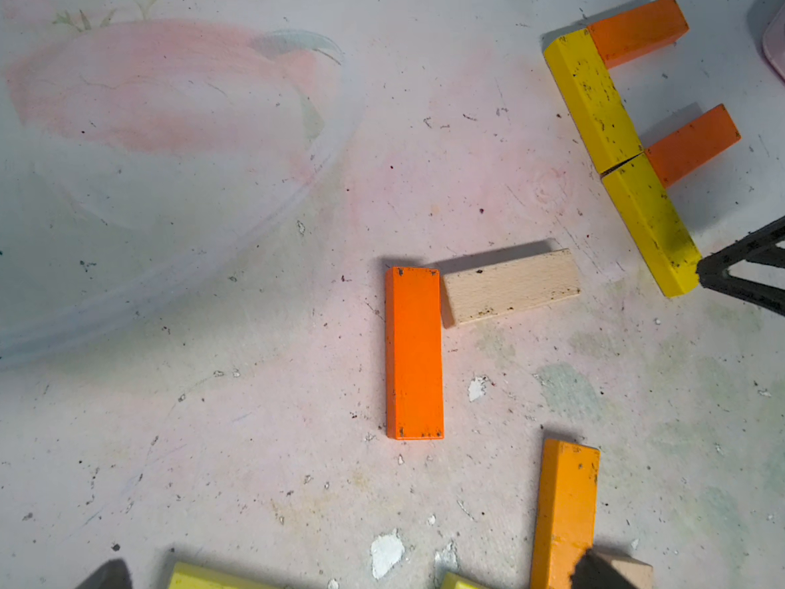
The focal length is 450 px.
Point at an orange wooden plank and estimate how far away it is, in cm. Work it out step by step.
Location: (571, 464)
Edges: (536, 526), (593, 531)
Apparent size = √((593 − 536)² + (531 − 526)²) = 57 px
Physical size ≈ 3.2 cm
Depth = focal length × physical size ÷ apparent size = 450 × 3.2 ÷ 57 = 25.3 cm
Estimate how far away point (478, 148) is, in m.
0.287
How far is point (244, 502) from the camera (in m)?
0.227
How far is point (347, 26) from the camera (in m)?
0.278
